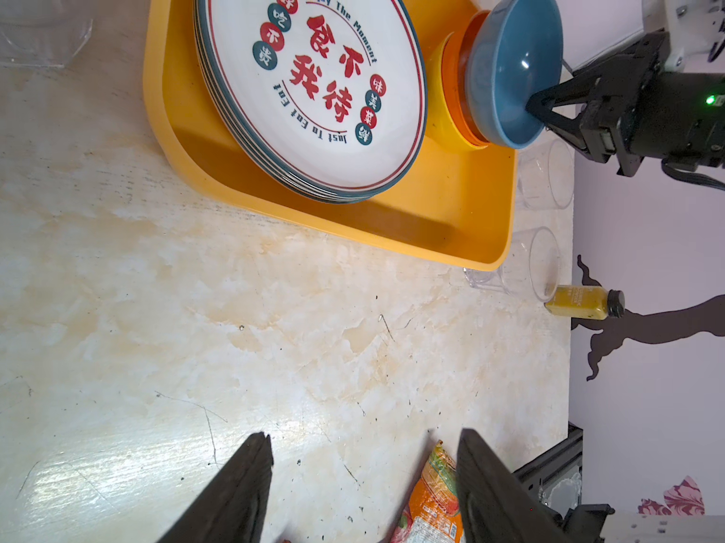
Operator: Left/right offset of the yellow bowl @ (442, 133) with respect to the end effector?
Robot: Approximately 3.5 in to the right.
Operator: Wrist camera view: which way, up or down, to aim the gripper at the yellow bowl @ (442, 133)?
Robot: Up from the camera's view.
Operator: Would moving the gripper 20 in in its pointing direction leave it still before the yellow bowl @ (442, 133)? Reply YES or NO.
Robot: NO
